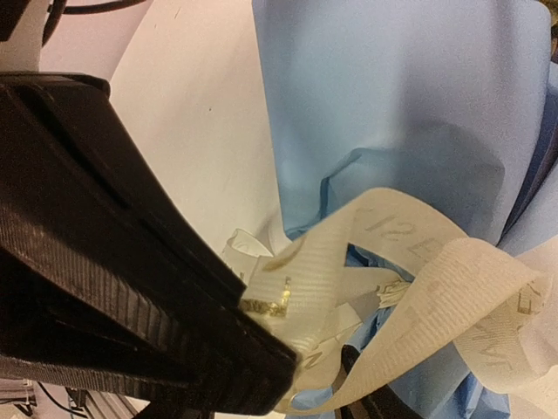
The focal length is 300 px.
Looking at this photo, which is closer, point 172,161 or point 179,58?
point 172,161

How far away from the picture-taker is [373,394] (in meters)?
0.064

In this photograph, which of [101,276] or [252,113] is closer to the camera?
[101,276]

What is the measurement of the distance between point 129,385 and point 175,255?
29mm

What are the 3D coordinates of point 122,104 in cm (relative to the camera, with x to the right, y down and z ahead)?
(-23.8, -16.7, 41.6)

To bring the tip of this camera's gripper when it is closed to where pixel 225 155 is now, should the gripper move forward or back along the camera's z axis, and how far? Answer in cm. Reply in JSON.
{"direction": "forward", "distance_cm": 16.1}

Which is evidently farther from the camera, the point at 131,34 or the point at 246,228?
the point at 131,34

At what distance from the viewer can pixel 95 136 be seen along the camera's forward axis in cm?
5.0

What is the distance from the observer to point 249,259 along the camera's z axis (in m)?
0.209

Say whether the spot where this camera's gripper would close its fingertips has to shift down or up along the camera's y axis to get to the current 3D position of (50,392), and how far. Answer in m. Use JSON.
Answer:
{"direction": "down", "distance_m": 0.298}

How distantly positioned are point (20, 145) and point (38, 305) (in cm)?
3.9

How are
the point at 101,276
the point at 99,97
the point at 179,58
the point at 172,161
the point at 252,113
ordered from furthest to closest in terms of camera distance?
the point at 179,58
the point at 172,161
the point at 252,113
the point at 99,97
the point at 101,276

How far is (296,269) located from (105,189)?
0.130ft

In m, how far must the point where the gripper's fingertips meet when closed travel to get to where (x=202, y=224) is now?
0.174

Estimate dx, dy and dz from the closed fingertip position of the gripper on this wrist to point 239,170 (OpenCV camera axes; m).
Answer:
(-0.029, -0.083, 0.149)

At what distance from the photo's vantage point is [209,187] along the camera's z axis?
0.258 metres

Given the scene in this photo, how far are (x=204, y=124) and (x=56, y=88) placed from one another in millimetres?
241

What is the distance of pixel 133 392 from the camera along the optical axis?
48mm

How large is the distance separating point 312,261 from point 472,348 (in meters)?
0.076

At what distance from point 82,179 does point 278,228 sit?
172 mm

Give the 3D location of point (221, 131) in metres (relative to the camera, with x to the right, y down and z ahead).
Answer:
(-0.047, -0.072, 0.265)

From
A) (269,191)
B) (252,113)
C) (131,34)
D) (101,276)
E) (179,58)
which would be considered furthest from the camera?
(131,34)

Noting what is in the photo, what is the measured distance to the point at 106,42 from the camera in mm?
465

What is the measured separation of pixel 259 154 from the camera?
0.234 meters

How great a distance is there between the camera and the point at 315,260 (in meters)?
0.062

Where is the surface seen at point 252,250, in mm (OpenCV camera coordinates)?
(-15, 29, 214)

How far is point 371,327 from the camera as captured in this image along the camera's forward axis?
15.3cm
